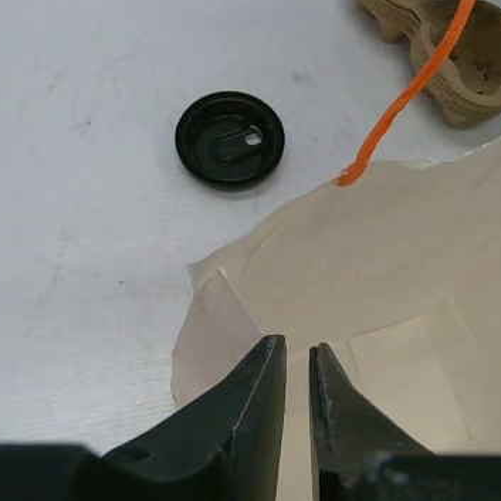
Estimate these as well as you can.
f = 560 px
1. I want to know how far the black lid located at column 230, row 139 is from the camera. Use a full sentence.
The range from the camera to the black lid located at column 230, row 139 is 479 millimeters.
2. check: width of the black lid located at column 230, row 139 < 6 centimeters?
Nope
